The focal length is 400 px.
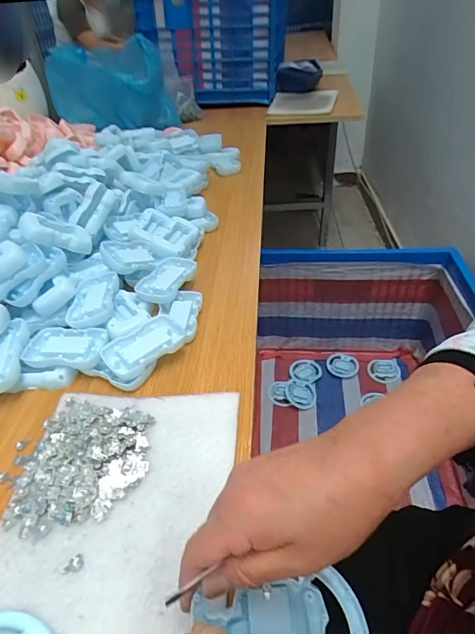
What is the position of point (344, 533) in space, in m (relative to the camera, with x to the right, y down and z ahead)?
(0.057, 0.115, 0.213)

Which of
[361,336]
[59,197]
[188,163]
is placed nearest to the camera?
[59,197]

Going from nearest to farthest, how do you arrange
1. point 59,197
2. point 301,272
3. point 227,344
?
point 227,344
point 59,197
point 301,272

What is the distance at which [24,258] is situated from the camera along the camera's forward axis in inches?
18.96

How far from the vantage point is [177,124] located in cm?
107.0

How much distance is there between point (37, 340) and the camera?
0.475 meters

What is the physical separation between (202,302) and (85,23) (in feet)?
8.393

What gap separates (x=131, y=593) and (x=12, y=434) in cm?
21.2

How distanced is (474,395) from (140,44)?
1.016 metres

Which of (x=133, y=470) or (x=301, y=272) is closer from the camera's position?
(x=133, y=470)

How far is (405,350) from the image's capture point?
141.5 cm

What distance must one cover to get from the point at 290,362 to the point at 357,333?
0.861 ft

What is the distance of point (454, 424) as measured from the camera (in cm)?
24.8

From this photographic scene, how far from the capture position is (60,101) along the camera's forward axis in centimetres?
102.8

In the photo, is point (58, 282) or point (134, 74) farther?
point (134, 74)

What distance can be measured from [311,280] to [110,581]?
42.02 inches

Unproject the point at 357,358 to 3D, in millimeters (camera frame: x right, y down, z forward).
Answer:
(430, 148, 1430)

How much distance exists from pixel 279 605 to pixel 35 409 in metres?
0.314

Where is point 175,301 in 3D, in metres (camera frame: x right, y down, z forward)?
(-0.081, -0.020, 0.529)

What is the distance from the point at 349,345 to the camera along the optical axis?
1.445 metres

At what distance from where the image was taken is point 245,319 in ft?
1.676

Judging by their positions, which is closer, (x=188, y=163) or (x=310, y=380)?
(x=188, y=163)

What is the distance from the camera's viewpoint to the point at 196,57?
3.872 feet
